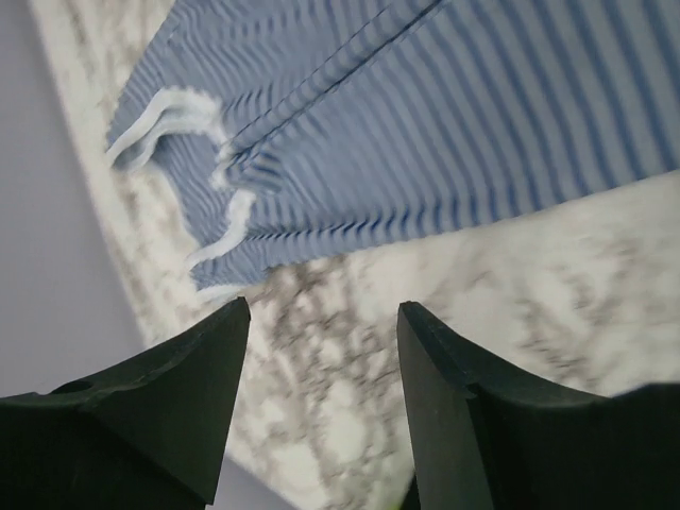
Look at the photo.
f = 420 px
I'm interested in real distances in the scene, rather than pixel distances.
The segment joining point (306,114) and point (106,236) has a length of 0.379 meters.
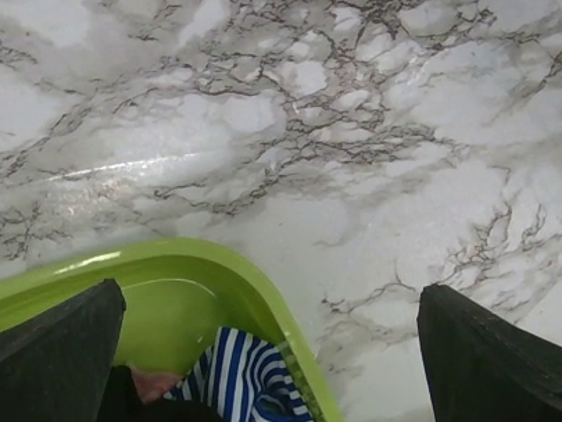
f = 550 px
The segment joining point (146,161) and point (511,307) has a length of 0.271 meters.
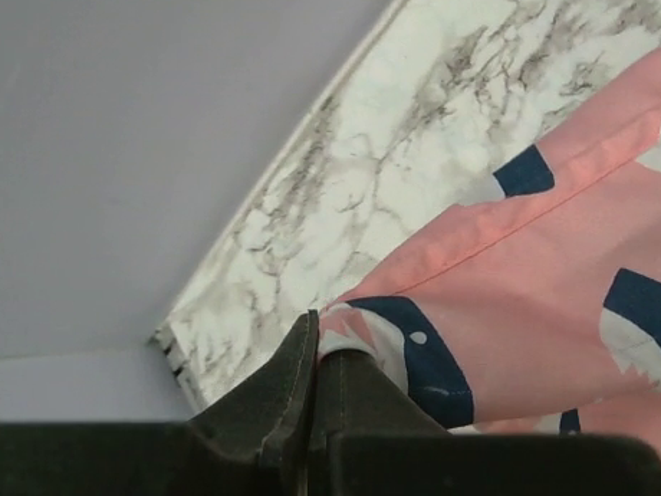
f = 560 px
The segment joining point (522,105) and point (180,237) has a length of 0.339 meters.
